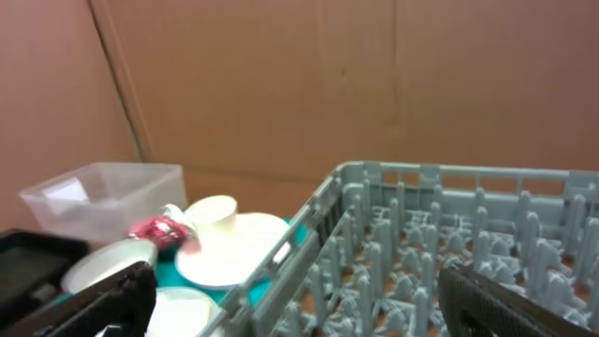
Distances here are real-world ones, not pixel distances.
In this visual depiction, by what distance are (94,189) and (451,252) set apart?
2.732ft

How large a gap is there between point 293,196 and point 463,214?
1.132 feet

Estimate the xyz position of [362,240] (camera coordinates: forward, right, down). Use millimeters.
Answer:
(471, 102, 114)

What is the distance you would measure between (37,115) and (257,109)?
0.637m

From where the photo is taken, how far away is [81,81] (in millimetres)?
933

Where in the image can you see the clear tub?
(104, 191)

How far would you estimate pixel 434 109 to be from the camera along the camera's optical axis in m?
0.560

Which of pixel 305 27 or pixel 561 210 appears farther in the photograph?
pixel 305 27

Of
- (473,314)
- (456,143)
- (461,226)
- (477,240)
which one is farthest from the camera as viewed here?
(456,143)

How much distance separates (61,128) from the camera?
89.1cm

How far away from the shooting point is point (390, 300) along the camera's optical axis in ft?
1.187

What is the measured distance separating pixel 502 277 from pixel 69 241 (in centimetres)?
69.5

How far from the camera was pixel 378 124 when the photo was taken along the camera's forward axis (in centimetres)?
61.9

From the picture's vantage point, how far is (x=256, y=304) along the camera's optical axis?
32.2 centimetres

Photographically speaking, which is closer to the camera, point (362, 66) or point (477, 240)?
point (477, 240)

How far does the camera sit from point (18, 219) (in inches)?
30.82

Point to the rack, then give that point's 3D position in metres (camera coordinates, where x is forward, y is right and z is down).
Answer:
(449, 244), at (0.432, 0.218, 0.111)

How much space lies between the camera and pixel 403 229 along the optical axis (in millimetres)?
483

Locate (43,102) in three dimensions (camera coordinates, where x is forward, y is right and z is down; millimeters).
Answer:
(852, -718, -182)
